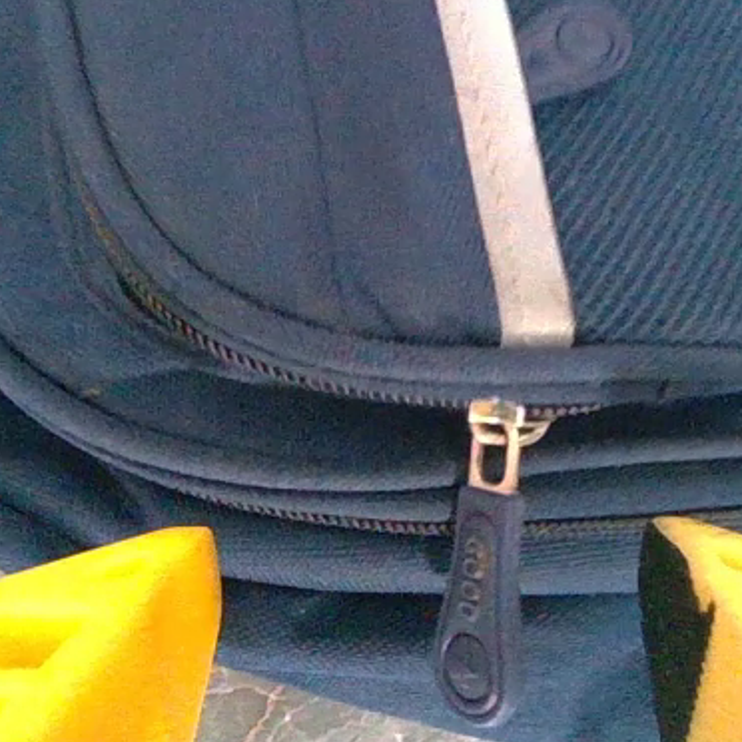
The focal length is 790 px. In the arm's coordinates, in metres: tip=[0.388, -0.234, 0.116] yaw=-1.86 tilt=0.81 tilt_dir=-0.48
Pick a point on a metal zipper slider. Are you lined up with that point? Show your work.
Metal zipper slider: pixel (479, 621)
Where the gripper would land if lowered straight down: (390, 560)
Gap right in the image ≈ 0.010 m
Gap up in the image ≈ -0.008 m
Image right, in the arm's axes = (cos(yaw), sin(yaw)) = (cos(-1.86), sin(-1.86)) = (-0.285, -0.958)
Image up, in the arm's axes = (-sin(yaw), cos(yaw)) = (0.958, -0.285)
Move = gap right × image right + gap up × image up = 0.010 × (-0.285, -0.958) + (-0.008) × (0.958, -0.285) = (-0.011, -0.007) m
Target = tip + move = (0.388, -0.234) + (-0.011, -0.007) = (0.377, -0.241) m
Distance to move = √((-0.011)² + (-0.007)²) = 0.013 m
Lined up (within 0.02 m)? 0.013 < 0.02, so yes
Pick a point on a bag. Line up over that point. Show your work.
Bag: pixel (246, 226)
Where the gripper would land if lowered straight down: (390, 560)
Gap right in the image ≈ -0.024 m
Gap up in the image ≈ 0.041 m
Image right, in the arm's axes = (cos(yaw), sin(yaw)) = (cos(-1.86), sin(-1.86)) = (-0.285, -0.958)
Image up, in the arm's axes = (-sin(yaw), cos(yaw)) = (0.958, -0.285)
Move = gap right × image right + gap up × image up = -0.024 × (-0.285, -0.958) + 0.041 × (0.958, -0.285) = (0.046, 0.011) m
Target = tip + move = (0.388, -0.234) + (0.046, 0.011) = (0.434, -0.223) m
Distance to move = √(0.046² + 0.011²) = 0.047 m
Lined up already (within 0.02 m)? 0.047 ≥ 0.02, so no
